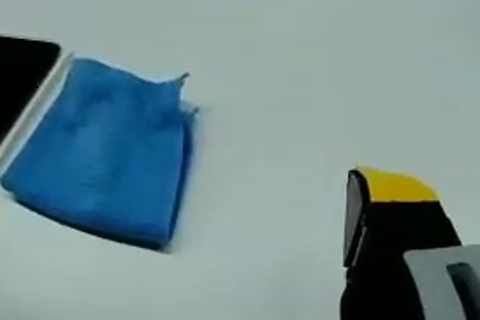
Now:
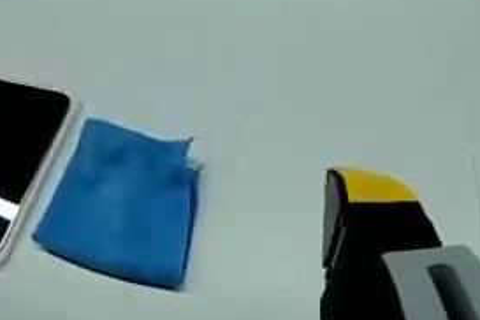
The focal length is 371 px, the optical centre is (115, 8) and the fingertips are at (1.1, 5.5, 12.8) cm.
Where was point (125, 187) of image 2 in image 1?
[109, 130]
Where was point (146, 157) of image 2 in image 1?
[135, 97]
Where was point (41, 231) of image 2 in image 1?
[12, 177]
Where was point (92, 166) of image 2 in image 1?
[74, 108]
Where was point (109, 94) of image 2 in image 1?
[105, 44]
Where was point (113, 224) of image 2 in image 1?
[92, 171]
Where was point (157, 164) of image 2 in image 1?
[146, 105]
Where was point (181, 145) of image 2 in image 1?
[175, 84]
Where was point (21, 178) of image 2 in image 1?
[0, 126]
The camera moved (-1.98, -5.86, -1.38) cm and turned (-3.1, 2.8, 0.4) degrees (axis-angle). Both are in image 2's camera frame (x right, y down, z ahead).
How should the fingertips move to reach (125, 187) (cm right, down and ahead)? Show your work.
Same point in image 1: (109, 130)
Lens distortion: too large to triangulate
Depth ≈ 22.4 cm
Right of the camera ≈ 0.7 cm
Down from the camera ≈ 11.8 cm
Offset = (right, down, depth) - fingertips = (0.7, 11.8, 22.4) - (1.1, 5.5, 12.8) = (-0.4, 6.3, 9.6) cm
Would the fingertips close on that exact spot? no
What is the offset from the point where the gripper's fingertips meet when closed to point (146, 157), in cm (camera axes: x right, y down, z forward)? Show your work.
Same point in image 1: (135, 97)
Lens distortion: too large to triangulate
Depth ≈ 23.7 cm
Right of the camera ≈ 2.1 cm
Down from the camera ≈ 10.1 cm
Offset = (right, down, depth) - fingertips = (2.1, 10.1, 23.7) - (1.1, 5.5, 12.8) = (1.0, 4.6, 10.9) cm
Would the fingertips close on that exact spot? no
